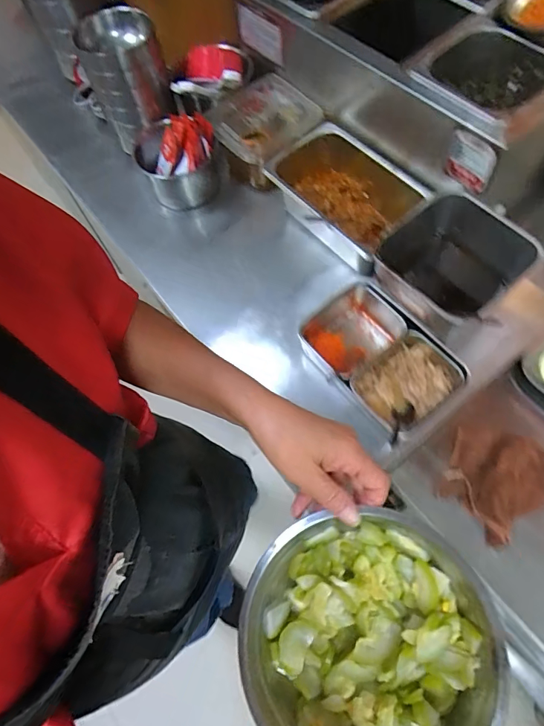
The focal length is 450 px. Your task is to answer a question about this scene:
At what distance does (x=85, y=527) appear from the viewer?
290 mm

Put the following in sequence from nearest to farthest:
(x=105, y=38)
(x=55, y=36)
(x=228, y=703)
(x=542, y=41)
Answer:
(x=542, y=41) → (x=105, y=38) → (x=55, y=36) → (x=228, y=703)

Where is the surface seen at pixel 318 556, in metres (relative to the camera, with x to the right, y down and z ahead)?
(0.039, 0.162, 0.375)

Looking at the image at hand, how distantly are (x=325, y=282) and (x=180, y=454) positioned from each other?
1.231 ft

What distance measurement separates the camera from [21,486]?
0.825ft

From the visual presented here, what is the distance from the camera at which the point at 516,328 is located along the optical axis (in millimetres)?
733

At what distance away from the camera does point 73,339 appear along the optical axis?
0.309m

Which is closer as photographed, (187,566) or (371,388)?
(187,566)

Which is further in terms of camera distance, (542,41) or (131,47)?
(131,47)

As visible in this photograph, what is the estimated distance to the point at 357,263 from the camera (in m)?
0.738

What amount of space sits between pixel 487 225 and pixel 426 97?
19.4 centimetres

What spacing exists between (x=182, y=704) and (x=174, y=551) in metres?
1.040

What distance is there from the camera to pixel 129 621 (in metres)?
0.429

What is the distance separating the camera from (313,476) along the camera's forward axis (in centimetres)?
34.7

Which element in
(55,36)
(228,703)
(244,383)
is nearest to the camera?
(244,383)

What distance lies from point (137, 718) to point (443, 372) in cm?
122.0

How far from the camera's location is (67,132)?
3.763 ft

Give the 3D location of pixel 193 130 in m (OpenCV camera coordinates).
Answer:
(-0.136, -0.402, 0.774)

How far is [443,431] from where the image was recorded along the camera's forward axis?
2.217 feet

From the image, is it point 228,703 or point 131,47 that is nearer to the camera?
point 131,47

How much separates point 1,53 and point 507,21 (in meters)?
1.198

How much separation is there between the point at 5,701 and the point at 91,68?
87.0 cm

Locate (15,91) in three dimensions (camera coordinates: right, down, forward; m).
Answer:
(-0.670, -0.707, 1.167)
